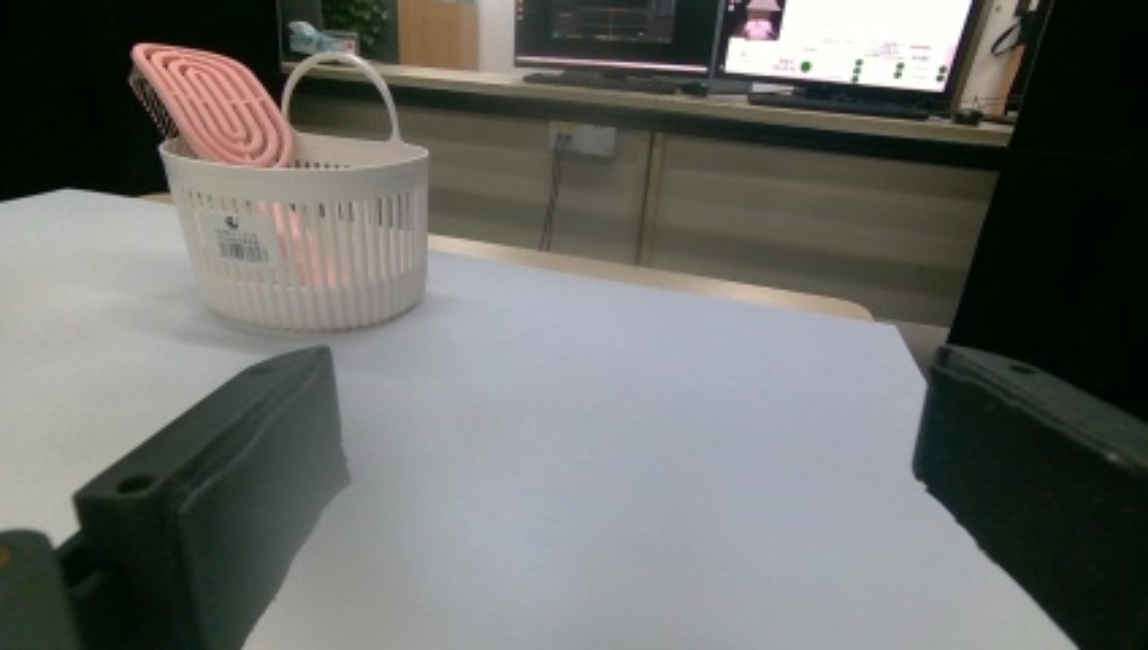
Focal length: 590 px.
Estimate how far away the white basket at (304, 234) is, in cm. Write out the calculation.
Real span ≈ 14.5 cm
Opposite edges: (186, 235), (425, 165)
Span in pixels = √((425 − 186)² + (235 − 165)²) = 249 px
Distance from the camera = focal length × real span ÷ span in pixels = 590 × 14.5 ÷ 249 = 34.4 cm
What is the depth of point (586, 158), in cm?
155.0
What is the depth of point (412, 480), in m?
0.25
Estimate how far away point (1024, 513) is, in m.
0.07
